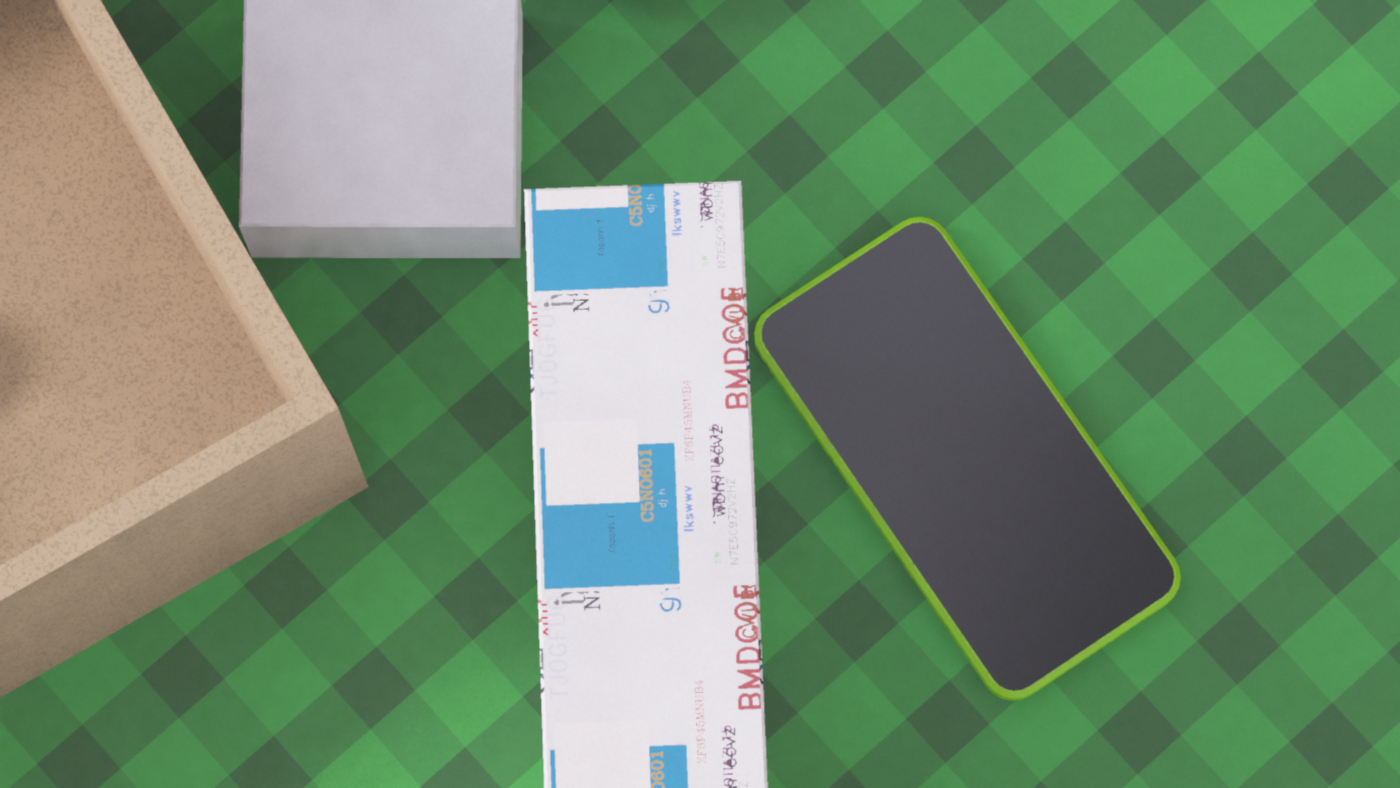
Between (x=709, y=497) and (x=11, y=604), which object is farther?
(x=11, y=604)

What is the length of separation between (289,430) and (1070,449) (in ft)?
0.830

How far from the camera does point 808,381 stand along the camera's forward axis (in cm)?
136.2

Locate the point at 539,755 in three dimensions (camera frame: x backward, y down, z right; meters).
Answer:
(-1.347, 0.109, -0.048)

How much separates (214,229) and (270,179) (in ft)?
0.283

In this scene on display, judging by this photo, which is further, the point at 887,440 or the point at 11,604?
the point at 887,440

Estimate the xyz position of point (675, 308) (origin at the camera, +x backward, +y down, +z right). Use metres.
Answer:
(-1.171, -0.022, -0.006)

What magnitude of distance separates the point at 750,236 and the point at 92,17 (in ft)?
0.739

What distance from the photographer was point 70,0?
126.9 centimetres

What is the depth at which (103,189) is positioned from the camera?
1.379 meters

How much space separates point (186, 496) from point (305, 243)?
0.139m

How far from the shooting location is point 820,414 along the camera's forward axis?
1360 millimetres

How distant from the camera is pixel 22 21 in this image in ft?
4.559

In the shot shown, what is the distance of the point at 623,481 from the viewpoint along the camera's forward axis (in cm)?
116.2

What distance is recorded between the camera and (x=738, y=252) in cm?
117.4

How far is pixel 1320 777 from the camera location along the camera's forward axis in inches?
53.00

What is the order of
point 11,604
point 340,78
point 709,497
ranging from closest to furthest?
point 709,497, point 11,604, point 340,78

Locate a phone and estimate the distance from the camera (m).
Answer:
(967, 458), 1.357 m
